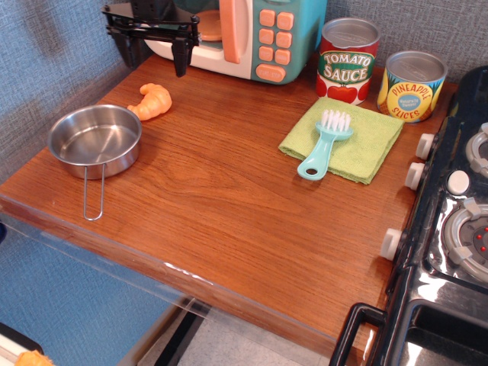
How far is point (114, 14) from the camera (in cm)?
47.0
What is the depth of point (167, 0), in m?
0.472
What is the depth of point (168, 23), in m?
0.462
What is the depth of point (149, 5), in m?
0.450
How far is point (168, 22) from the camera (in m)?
0.462
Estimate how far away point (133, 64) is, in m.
0.514
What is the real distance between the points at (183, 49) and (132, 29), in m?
0.059
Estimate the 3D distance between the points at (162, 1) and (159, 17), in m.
0.016
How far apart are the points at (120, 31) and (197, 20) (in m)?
0.082
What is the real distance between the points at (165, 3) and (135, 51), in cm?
7.2
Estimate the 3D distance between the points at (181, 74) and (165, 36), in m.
0.043
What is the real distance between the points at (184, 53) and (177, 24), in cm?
3.1
